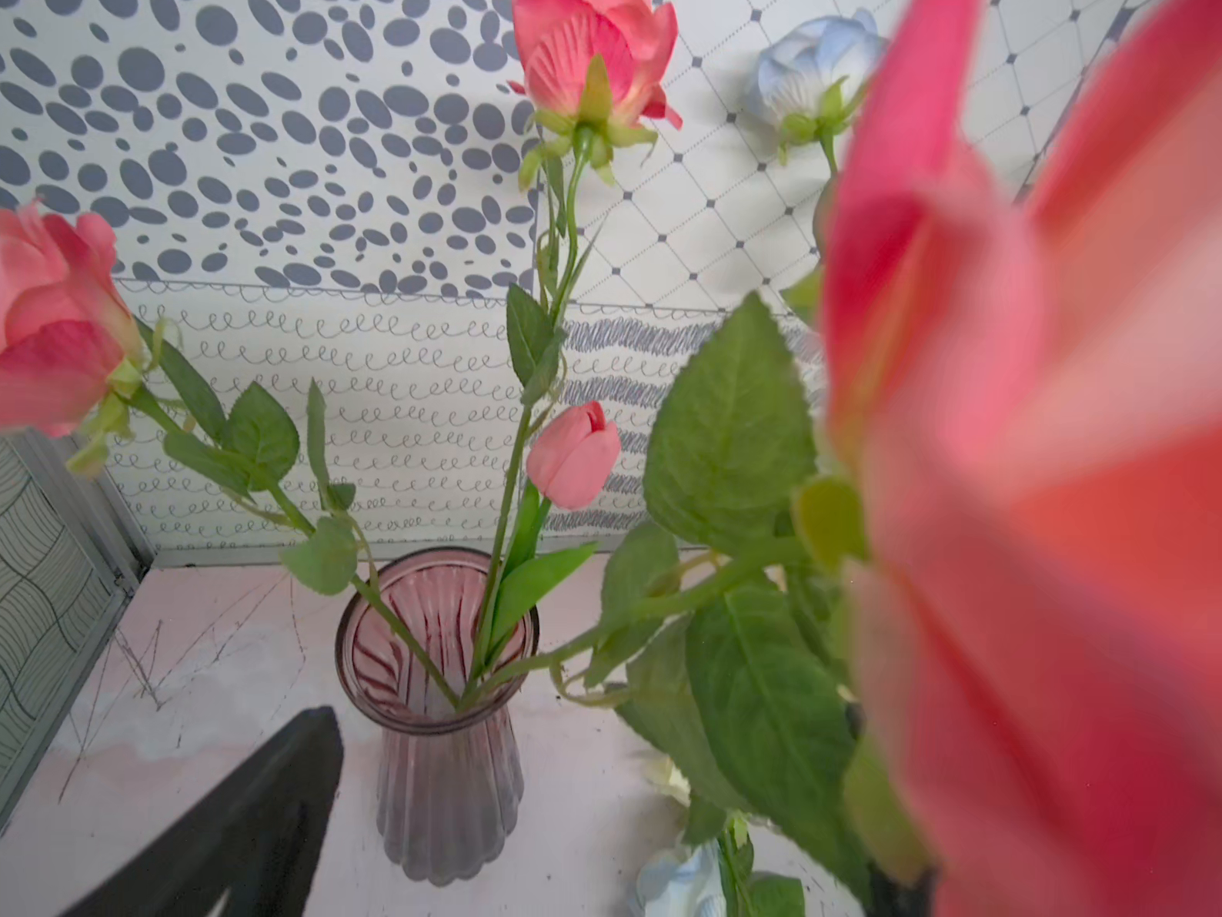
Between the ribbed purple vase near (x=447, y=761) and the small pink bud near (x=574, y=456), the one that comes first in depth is the small pink bud.
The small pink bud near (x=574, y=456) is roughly 3.5 cm across.
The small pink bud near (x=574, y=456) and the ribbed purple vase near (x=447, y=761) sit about 17.3 cm from each other.
